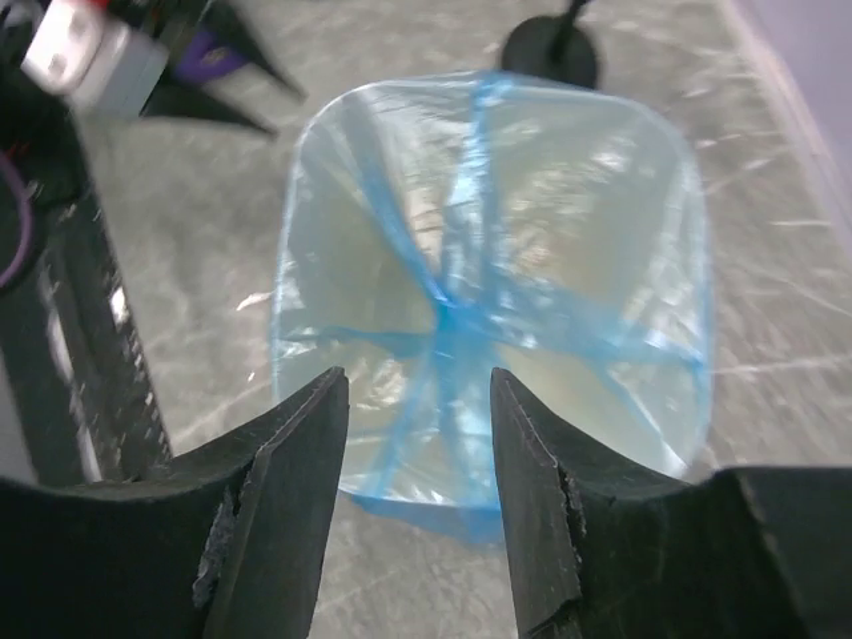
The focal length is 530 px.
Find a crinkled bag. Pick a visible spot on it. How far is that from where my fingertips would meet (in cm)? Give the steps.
Where the fingertips would meet: at (417, 381), depth ~ 14.9 cm
Crinkled bag: at (483, 220), depth ~ 26.1 cm
Ahead = object depth - fingertip depth = 26.1 - 14.9 = 11.2 cm
Right of the fingertips ~ 2.9 cm
Down from the fingertips ~ -6.6 cm
Total distance = sqrt(ahead**2 + right**2 + down**2) = sqrt(11.2**2 + 2.9**2 + (-6.6)**2) = 13.3 cm
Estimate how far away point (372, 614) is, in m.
0.47
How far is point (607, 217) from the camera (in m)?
0.27
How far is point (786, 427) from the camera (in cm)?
51.4
